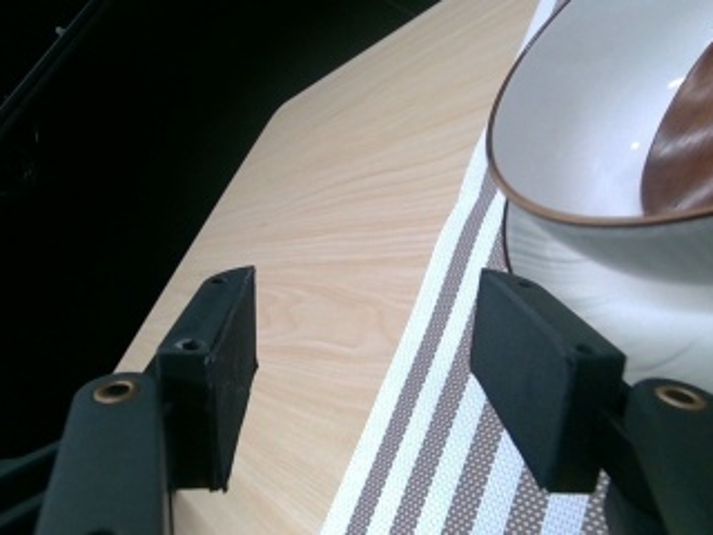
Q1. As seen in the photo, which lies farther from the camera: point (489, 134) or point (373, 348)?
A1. point (373, 348)

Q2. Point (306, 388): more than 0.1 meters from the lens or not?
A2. Yep

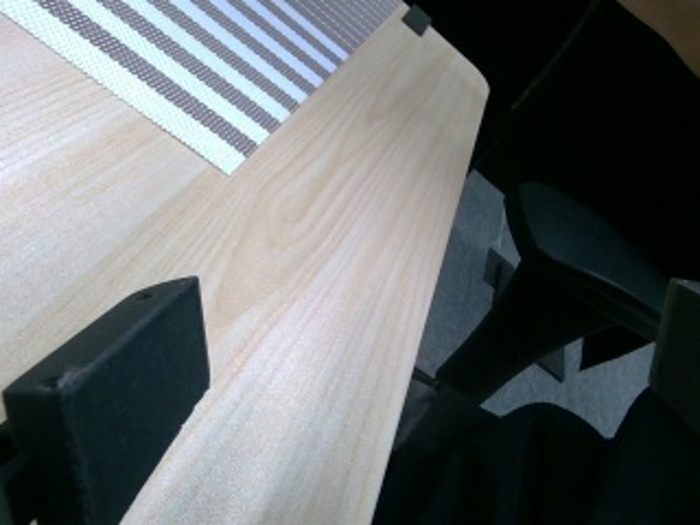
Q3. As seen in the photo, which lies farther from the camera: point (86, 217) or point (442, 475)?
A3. point (442, 475)

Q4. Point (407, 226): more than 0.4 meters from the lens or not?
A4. Nope

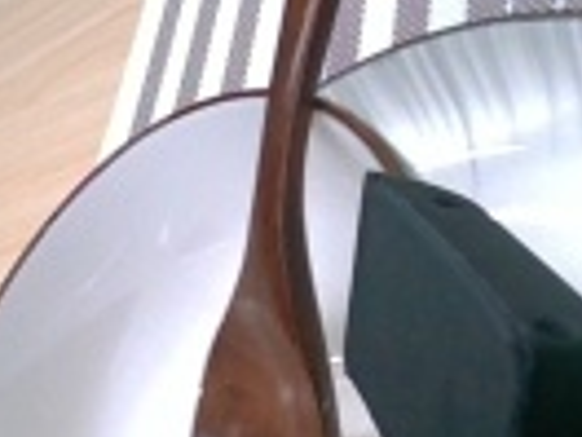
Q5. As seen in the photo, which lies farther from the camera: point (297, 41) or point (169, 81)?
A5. point (169, 81)

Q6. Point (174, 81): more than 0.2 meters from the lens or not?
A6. Yep

